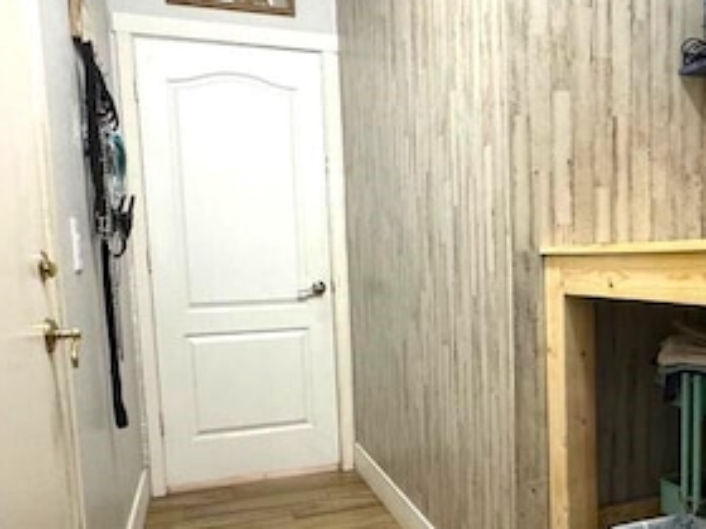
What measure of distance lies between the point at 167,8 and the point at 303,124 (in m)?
0.71

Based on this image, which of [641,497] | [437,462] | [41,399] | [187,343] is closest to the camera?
[41,399]

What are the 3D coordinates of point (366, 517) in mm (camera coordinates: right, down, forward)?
(70, 1013, 2499)

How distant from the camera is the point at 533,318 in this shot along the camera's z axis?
58.6 inches

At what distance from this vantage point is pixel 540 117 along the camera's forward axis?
149 centimetres

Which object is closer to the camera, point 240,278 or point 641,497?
point 641,497

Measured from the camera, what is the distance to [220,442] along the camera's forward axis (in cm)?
305

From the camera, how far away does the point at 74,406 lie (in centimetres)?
153

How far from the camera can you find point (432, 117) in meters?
1.97

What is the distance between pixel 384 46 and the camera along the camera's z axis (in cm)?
244

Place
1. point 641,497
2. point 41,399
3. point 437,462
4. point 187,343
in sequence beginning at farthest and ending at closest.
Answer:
point 187,343
point 437,462
point 641,497
point 41,399

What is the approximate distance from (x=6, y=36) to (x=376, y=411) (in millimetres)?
1914

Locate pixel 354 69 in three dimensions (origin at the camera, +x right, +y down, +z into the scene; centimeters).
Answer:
(4, -82, 290)

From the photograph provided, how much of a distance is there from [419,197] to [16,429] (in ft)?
4.39

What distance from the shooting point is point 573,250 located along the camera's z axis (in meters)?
1.35

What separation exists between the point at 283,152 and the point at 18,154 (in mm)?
1822

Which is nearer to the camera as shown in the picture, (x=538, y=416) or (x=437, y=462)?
(x=538, y=416)

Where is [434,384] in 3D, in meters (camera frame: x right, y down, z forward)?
(0.28, 0.39, 2.03)

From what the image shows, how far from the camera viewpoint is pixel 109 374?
84.1 inches

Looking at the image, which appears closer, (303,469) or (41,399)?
(41,399)

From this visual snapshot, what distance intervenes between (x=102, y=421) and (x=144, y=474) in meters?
1.00

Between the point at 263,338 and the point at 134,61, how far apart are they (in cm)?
128

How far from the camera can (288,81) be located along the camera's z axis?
3.11 m
